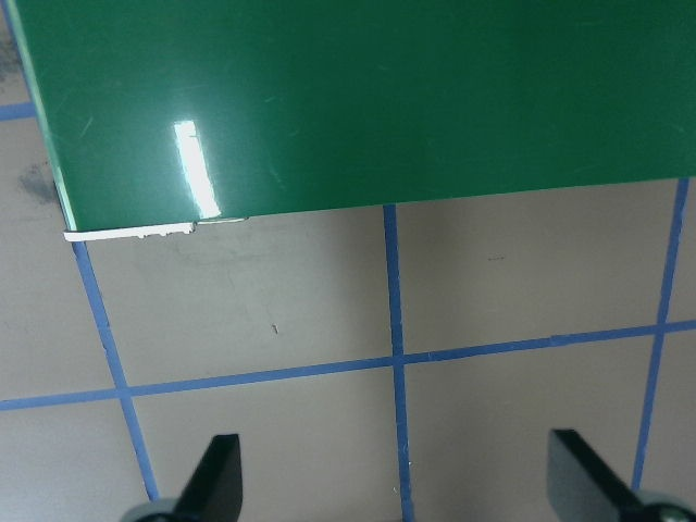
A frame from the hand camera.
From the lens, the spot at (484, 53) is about 0.294 m away.
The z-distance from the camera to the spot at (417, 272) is 0.418 m.
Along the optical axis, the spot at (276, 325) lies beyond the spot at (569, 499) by 0.296 m.
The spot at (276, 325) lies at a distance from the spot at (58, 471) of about 0.251 m.
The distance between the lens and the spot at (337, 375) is 0.446 m.
